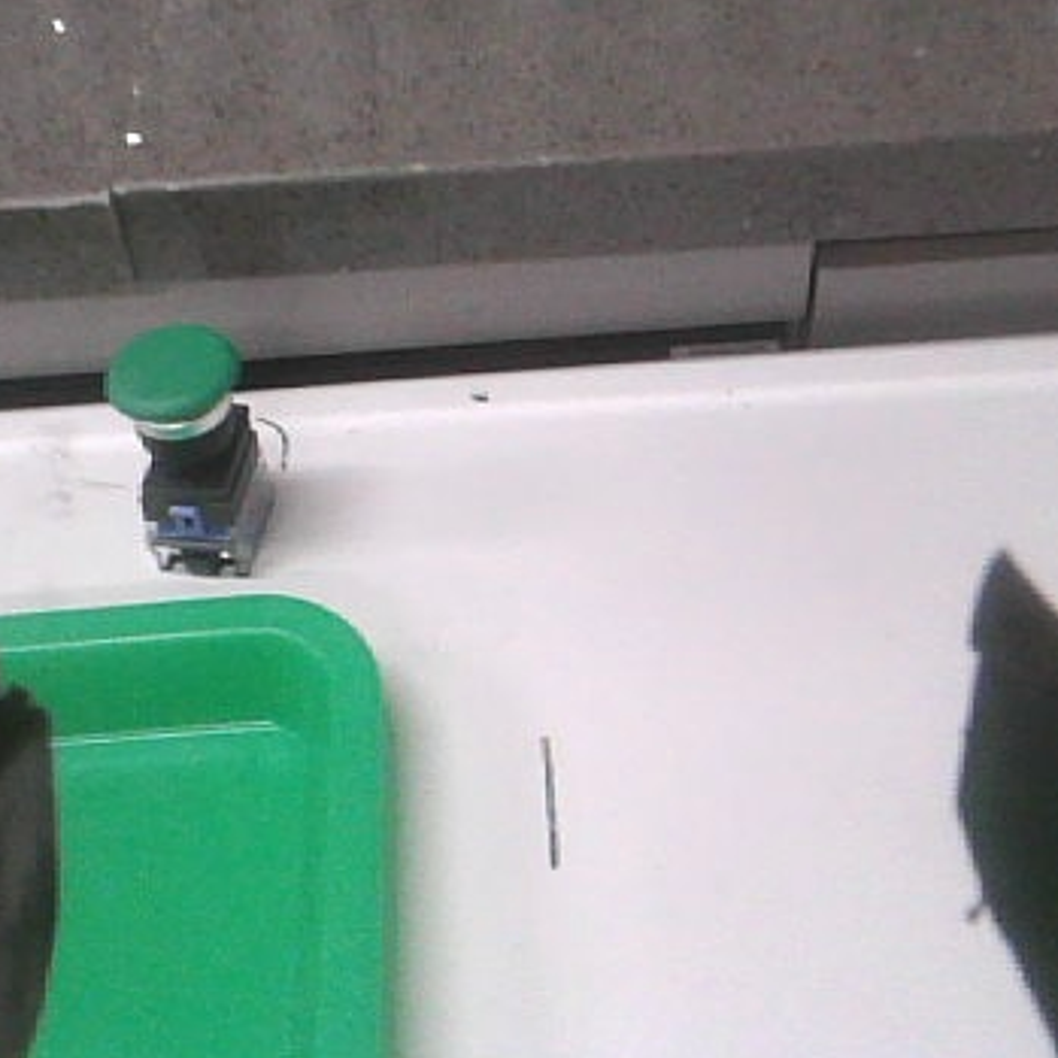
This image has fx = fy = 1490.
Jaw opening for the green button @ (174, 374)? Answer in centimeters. 3.7 cm
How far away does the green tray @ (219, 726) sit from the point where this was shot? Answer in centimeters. 41.6 cm
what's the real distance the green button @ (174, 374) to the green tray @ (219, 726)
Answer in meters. 0.099 m
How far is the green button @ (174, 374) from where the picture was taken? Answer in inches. 16.6 in
